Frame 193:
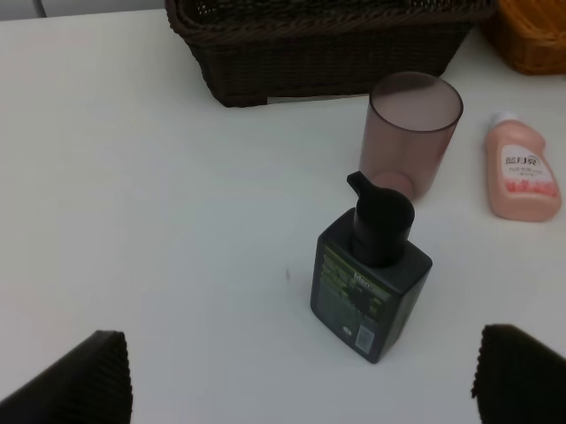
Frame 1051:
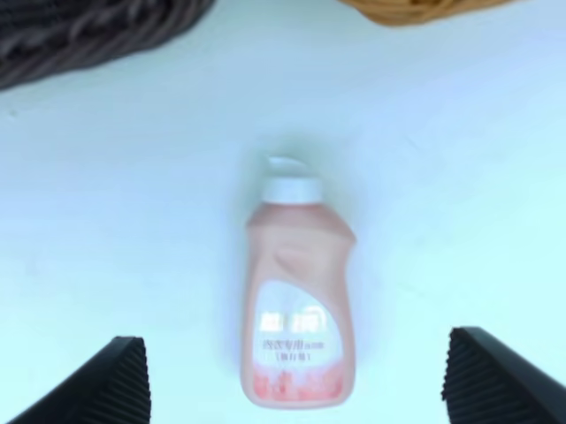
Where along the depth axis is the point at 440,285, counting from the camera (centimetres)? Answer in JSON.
{"estimate_cm": 27.0}
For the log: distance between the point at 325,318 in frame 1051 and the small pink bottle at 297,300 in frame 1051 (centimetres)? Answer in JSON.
{"estimate_cm": 1.6}
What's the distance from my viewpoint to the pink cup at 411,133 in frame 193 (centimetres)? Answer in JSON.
{"estimate_cm": 40.7}
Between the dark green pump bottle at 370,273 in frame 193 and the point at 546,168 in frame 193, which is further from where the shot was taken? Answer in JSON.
{"estimate": "point at 546,168 in frame 193"}
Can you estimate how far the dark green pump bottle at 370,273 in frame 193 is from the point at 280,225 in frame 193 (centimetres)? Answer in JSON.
{"estimate_cm": 17.1}
